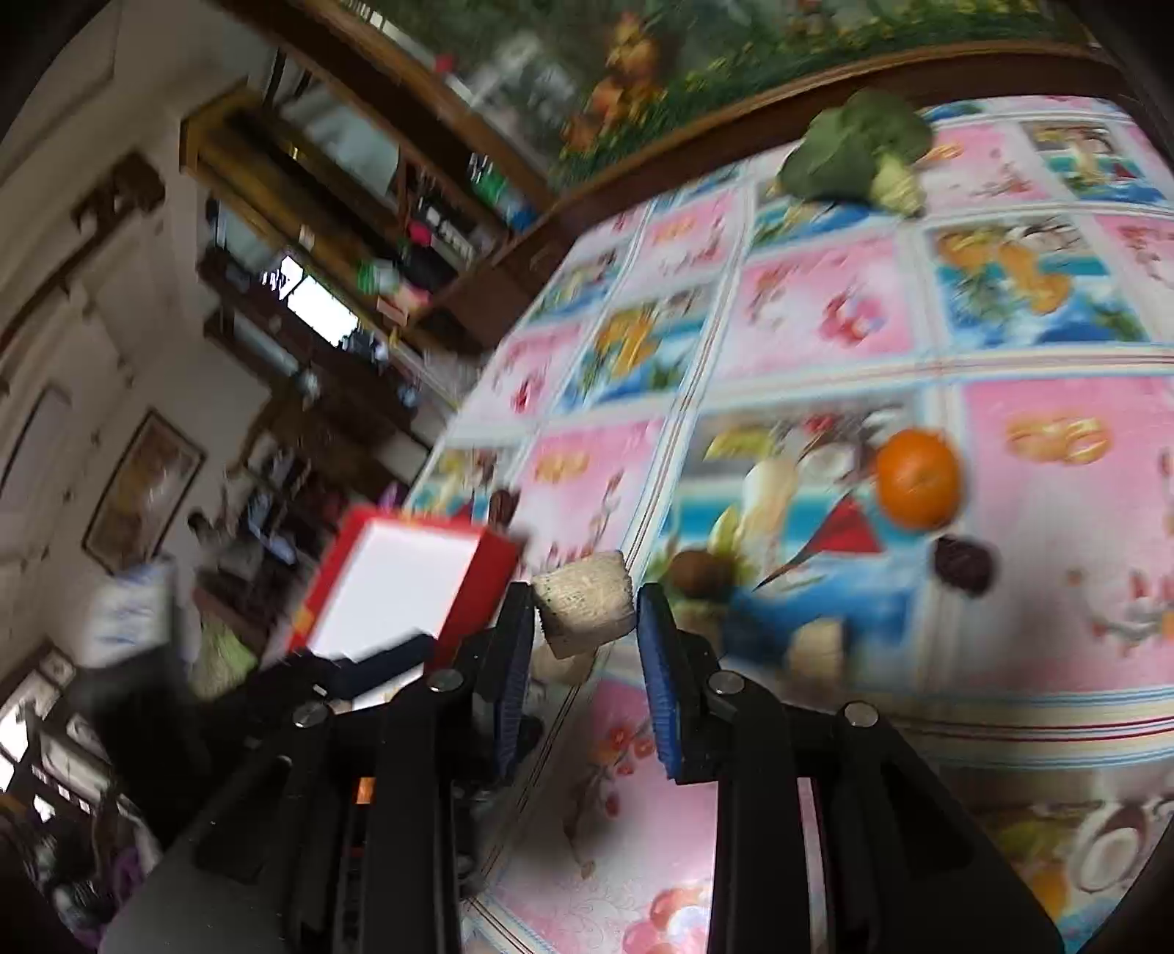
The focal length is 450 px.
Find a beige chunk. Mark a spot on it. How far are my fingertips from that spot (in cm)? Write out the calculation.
Where the fingertips would meet: pixel (585, 609), depth ≈ 12.9 cm
Beige chunk: pixel (585, 601), depth ≈ 11.4 cm
Ahead = object depth - fingertip depth = 11.4 - 12.9 = -1.5 cm
Right of the fingertips ≈ 0.0 cm
Down from the fingertips ≈ -0.6 cm
Total distance = √(ahead² + right² + down²) = √((-1.5)² + 0.0² + (-0.6)²) = 1.6 cm
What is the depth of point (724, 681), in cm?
7.8
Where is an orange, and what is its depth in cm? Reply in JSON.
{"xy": [919, 472], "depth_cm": 11.6}
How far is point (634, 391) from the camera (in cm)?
30.5
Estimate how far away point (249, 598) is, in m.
3.232
